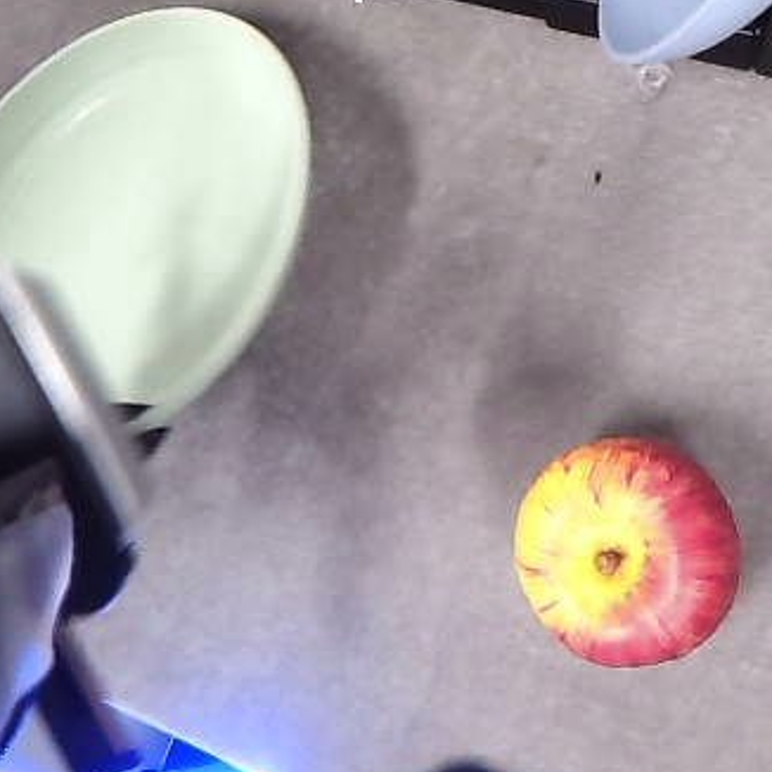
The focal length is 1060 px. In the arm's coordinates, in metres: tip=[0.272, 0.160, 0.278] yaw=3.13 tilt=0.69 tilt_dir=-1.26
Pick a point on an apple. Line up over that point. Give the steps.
Apple: at (626, 552)
Going straight down, the gripper lands at: (610, 552)
Error right in the picture ≈ 0.005 m
Error up in the picture ≈ 0.000 m
Picture right, in the arm's axes = (cos(yaw), sin(yaw)) = (cos(3.13), sin(3.13)) = (-1.000, 0.012)
Picture up, in the arm's axes = (-sin(yaw), cos(yaw)) = (-0.012, -1.000)
Move = error right × picture right + error up × picture up = 0.005 × (-1.000, 0.012) + 0.000 × (-0.012, -1.000) = (-0.005, 0.000) m
Target = tip + move = (0.272, 0.160) + (-0.005, 0.000) = (0.267, 0.160) m
Length of the move = √((-0.005)² + 0.000²) = 0.005 m
Lined up before the move (within 0.02 m)? 0.005 < 0.02, so yes
